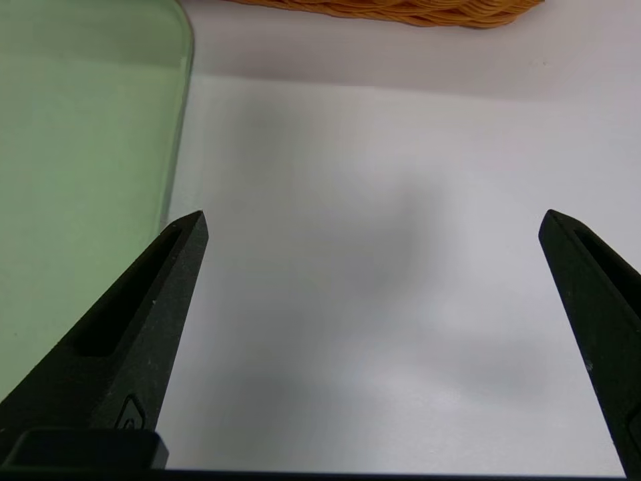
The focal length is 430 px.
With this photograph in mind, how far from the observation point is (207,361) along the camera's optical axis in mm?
225

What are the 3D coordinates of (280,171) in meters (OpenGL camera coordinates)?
(-0.022, 0.038, -0.237)

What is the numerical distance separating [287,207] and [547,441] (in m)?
0.176

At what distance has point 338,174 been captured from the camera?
235mm

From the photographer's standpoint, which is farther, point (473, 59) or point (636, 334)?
point (473, 59)

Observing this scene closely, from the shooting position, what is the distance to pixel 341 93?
0.242 metres

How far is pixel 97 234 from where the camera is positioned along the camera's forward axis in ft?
0.775

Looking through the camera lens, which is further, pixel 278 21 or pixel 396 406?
pixel 278 21

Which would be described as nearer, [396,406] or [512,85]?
[396,406]

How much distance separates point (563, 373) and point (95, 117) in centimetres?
28.4

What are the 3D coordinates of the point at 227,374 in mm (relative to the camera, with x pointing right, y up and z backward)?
(-48, -69, -223)

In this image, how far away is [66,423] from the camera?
0.061 metres

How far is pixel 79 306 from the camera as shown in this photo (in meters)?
0.231

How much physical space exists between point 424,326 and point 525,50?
164 mm

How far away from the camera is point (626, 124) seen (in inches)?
9.02

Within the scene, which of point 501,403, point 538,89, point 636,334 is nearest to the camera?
point 636,334

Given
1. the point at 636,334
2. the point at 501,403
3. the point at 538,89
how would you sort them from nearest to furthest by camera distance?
the point at 636,334, the point at 501,403, the point at 538,89

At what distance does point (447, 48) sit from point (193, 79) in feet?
0.473

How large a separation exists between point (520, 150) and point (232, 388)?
7.78 inches

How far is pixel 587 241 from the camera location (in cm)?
9.5

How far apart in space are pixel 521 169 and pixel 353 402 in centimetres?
15.1

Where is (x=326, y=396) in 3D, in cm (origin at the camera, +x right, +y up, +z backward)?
(0.3, -7.9, -21.8)

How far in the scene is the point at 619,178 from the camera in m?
0.225
